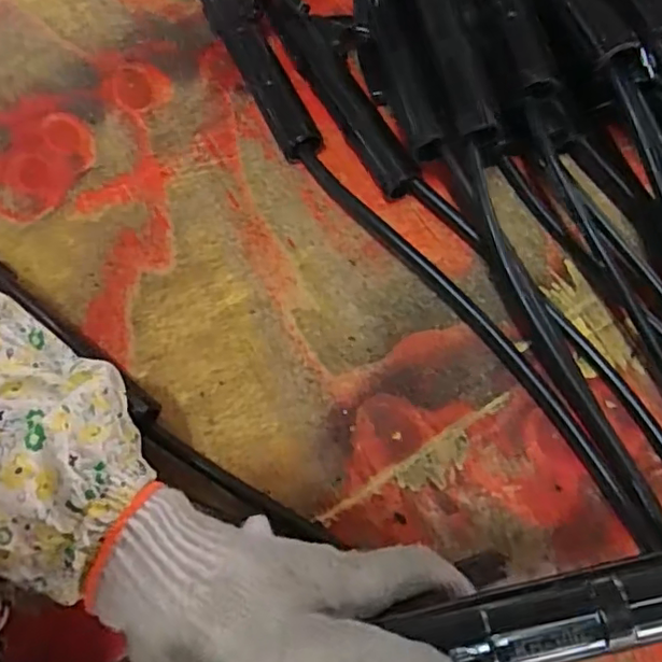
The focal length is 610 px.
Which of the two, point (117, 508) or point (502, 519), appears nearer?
point (117, 508)

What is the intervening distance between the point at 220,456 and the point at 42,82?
30.3cm

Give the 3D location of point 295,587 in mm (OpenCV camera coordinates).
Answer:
(-13, 93, 240)

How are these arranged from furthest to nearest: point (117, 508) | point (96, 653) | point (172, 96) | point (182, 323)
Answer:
point (172, 96) → point (182, 323) → point (96, 653) → point (117, 508)

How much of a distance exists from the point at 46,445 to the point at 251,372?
0.469ft

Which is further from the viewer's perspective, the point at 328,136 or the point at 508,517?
the point at 328,136

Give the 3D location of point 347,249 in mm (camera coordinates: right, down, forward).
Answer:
(11, -56, 398)

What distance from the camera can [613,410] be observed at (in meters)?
0.367

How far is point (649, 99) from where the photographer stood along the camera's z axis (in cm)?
35.8

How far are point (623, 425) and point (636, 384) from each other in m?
0.027

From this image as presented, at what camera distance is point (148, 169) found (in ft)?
1.364

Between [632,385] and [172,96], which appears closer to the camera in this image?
[632,385]

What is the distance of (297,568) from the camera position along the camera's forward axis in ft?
0.810

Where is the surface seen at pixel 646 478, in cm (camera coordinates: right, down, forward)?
(18.1, 8.2, 35.7)

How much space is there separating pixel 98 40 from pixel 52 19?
0.044 meters

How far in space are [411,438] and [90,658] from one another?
0.200 metres

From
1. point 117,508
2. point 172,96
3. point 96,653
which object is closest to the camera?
point 117,508

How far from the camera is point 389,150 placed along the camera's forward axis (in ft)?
1.291

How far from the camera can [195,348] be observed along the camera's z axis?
0.381 m

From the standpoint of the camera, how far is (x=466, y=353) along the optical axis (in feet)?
1.244

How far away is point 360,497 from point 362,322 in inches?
4.04

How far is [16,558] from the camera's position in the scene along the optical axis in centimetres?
25.7

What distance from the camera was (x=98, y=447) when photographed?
0.265 m
